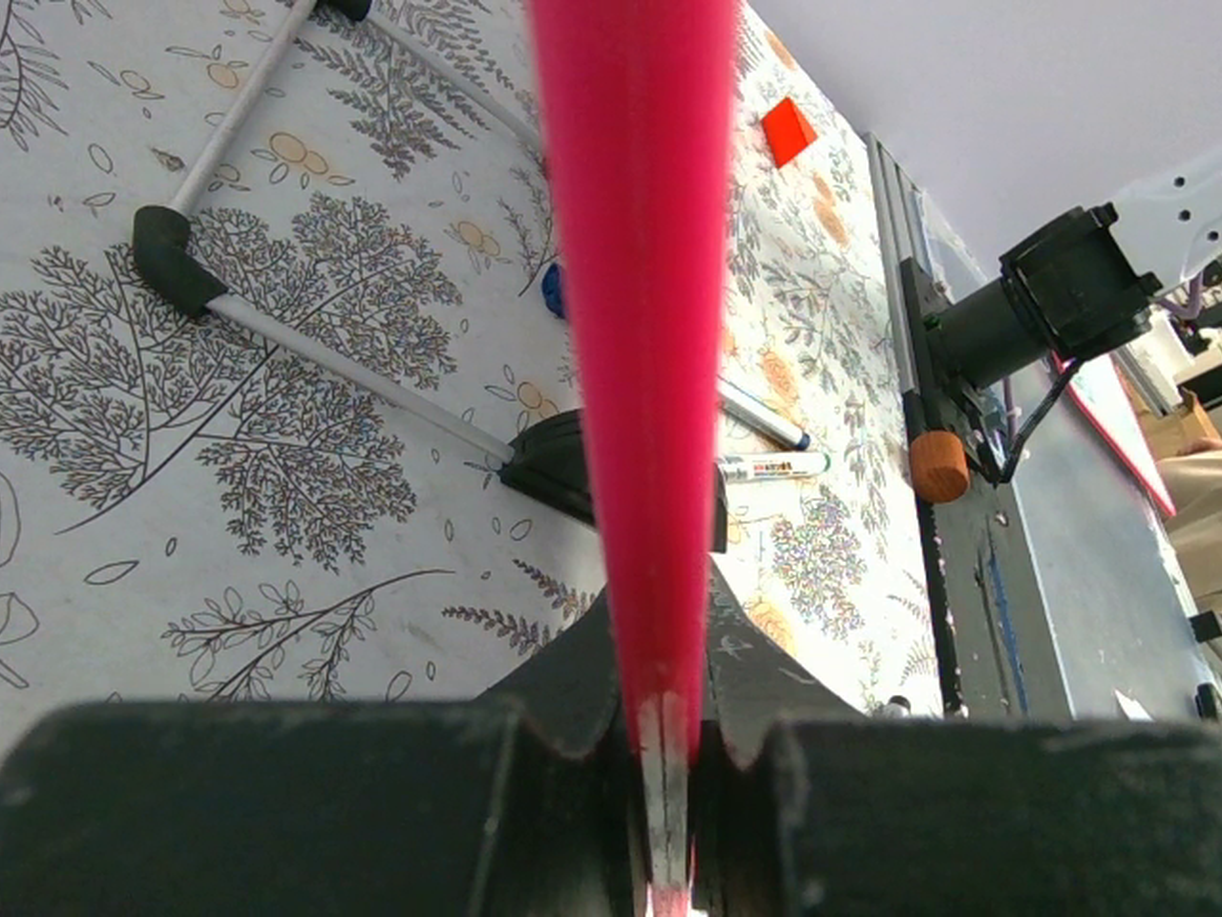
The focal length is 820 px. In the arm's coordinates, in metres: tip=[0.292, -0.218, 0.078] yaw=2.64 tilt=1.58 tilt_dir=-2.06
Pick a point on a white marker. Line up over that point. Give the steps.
White marker: at (774, 467)
Going straight down, the gripper lands at: (458, 694)
Gap right in the image: about 0.120 m
Gap up in the image: about 0.139 m
Image right, in the arm's axes = (cos(yaw), sin(yaw)) = (cos(2.64), sin(2.64)) = (-0.877, 0.481)
Image up, in the arm's axes = (-sin(yaw), cos(yaw)) = (-0.481, -0.877)
Move = gap right * image right + gap up * image up = 0.120 * (-0.877, 0.481) + 0.139 * (-0.481, -0.877) = (-0.172, -0.064) m
New position = tip + move = (0.292, -0.218) + (-0.172, -0.064) = (0.120, -0.282) m
Length of the move = sqrt((-0.172)^2 + (-0.064)^2) = 0.184 m
Already lined up (within 0.02 m)? 0.184 >= 0.02, so no
